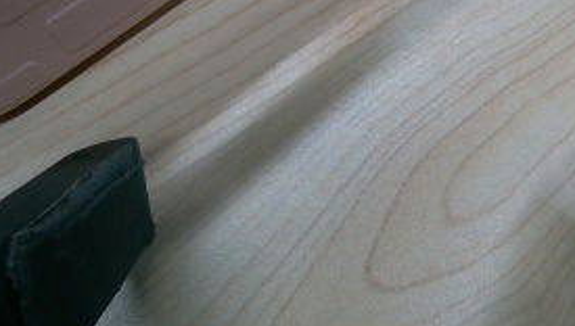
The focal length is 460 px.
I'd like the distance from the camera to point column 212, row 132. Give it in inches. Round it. Its depth is about 4 in.
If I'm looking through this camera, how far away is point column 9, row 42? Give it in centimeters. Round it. I'd estimate 10 cm.
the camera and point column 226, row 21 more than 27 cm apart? no
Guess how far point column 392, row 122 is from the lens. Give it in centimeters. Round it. Depth: 10 cm.
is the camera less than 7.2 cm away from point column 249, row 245 no
